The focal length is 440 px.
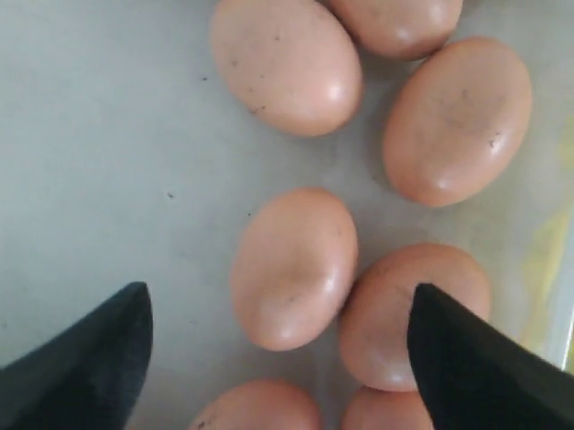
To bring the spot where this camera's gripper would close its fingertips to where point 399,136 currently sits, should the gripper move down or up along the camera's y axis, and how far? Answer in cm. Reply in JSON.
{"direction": "up", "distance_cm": 5.1}

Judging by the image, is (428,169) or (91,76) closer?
(428,169)

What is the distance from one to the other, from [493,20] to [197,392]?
19.3cm

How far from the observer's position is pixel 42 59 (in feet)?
0.609

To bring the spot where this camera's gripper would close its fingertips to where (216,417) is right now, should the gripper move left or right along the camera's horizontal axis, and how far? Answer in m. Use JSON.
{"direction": "left", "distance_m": 0.023}

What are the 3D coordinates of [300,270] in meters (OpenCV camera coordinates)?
(0.005, 0.024, 0.141)

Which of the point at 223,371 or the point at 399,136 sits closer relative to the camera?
the point at 399,136

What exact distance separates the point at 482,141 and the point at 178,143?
11.6cm

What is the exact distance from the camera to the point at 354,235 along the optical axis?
0.494 feet

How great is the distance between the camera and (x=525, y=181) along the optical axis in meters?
0.176

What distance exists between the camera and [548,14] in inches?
6.73

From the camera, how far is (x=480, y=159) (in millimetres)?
134

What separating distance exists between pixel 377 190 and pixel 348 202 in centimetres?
1.3

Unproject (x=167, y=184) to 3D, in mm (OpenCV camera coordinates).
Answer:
(-50, -5, 186)

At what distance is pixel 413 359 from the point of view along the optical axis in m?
0.117

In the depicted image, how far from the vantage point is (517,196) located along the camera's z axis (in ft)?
0.580

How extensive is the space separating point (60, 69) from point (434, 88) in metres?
0.149

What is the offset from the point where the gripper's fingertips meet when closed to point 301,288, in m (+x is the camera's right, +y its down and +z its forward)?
(0.006, -0.002, 0.020)

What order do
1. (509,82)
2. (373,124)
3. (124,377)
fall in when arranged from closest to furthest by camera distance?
(124,377) < (509,82) < (373,124)

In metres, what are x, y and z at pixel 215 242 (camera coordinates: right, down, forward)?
(-0.029, 0.020, 0.187)

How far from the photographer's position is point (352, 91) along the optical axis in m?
0.142

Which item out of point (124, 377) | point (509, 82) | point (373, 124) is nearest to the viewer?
point (124, 377)

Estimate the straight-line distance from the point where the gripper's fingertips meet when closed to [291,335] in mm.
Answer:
26

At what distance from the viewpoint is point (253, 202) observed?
18.4 cm

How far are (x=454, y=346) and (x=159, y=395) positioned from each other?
0.473 ft

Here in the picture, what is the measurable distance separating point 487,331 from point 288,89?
0.282ft

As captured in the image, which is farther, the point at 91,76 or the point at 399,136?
the point at 91,76
